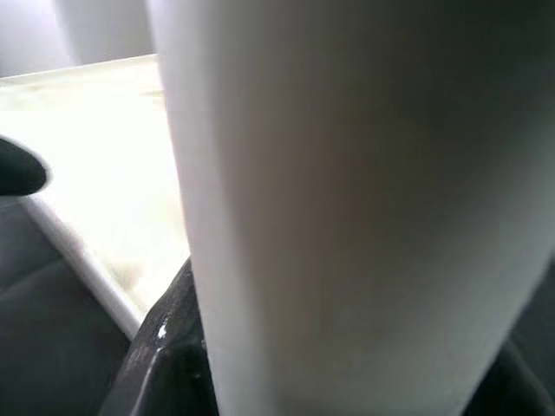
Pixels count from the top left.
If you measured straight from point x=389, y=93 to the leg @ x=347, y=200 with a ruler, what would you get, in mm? approximately 11 mm
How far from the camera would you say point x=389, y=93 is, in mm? approximately 34 mm
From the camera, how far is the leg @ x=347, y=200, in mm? approximately 37 mm
